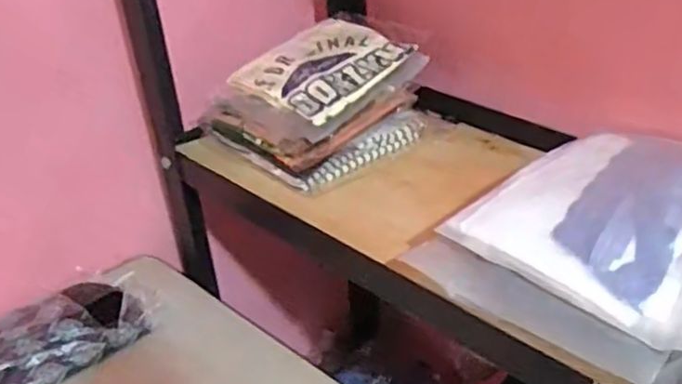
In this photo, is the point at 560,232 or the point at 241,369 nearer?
the point at 560,232

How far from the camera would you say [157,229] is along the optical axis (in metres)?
1.18

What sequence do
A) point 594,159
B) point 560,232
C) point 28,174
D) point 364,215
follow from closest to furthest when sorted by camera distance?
point 560,232, point 594,159, point 364,215, point 28,174

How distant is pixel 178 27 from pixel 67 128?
0.22 meters

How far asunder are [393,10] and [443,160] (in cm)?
28.4

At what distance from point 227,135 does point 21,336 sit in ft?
1.25

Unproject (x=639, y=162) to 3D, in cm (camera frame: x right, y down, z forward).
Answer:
(33.3, -3.3, 73.7)

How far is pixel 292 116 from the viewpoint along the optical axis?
0.92 metres

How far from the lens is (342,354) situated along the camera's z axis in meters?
1.52

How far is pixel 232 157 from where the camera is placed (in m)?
1.04

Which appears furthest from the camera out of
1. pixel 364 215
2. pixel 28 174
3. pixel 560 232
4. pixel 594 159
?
pixel 28 174

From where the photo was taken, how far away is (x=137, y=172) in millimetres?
1129

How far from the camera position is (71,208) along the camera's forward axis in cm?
106.2

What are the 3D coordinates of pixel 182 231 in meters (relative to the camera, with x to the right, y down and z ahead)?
(-0.244, 0.062, 1.093)

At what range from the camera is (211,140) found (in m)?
1.04

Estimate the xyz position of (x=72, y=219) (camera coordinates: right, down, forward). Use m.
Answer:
(-0.402, 0.042, 1.067)

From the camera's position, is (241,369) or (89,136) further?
(89,136)

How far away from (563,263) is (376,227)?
0.26m

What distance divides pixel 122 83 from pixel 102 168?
0.450 feet

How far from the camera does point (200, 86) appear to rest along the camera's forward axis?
1.04 meters

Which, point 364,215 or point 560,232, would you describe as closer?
point 560,232

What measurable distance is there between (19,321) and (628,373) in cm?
78.6

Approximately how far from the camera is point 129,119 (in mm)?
1080
